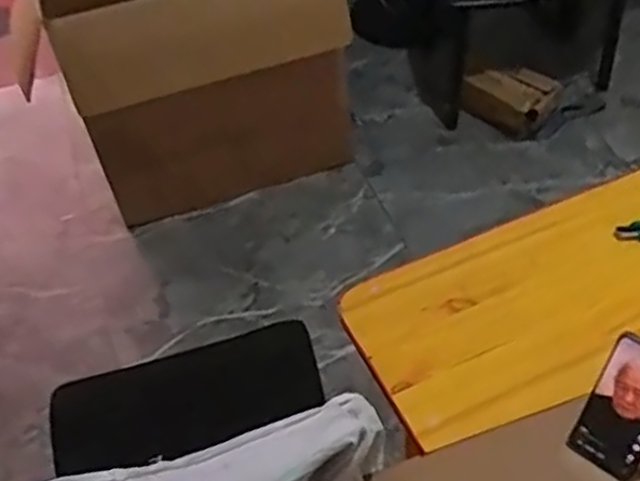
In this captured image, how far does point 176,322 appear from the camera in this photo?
193.6cm

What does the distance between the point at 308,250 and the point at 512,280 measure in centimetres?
110.2

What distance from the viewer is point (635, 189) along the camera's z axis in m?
1.121

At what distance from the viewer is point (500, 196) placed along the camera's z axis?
2.093 meters

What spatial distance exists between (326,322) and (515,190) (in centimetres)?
69.9

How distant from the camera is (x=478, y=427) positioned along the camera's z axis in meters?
0.893

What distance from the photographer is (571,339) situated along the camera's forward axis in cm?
95.8

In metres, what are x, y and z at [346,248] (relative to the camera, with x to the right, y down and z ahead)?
(0.077, 0.023, 2.113)

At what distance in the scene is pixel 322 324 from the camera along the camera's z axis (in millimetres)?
1816

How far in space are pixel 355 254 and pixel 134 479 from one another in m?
1.420

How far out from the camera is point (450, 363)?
95.2 centimetres

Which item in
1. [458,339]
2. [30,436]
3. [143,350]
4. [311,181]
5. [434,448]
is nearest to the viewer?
[434,448]

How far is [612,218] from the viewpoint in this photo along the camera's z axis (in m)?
1.092

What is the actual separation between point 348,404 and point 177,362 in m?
0.602

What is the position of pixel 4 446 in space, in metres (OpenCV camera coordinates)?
(-0.742, 0.487, 1.756)

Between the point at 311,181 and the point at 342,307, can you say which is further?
the point at 311,181

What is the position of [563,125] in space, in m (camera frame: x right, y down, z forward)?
(0.748, -0.348, 2.292)

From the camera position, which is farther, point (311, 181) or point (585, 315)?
point (311, 181)

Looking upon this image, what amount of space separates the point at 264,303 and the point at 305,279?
20.7cm

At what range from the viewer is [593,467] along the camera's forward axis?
792 millimetres

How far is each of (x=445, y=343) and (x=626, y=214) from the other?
35.6 cm

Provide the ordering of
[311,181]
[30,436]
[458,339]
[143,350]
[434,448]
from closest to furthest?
[434,448] → [458,339] → [30,436] → [143,350] → [311,181]

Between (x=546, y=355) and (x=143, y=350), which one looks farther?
(x=143, y=350)
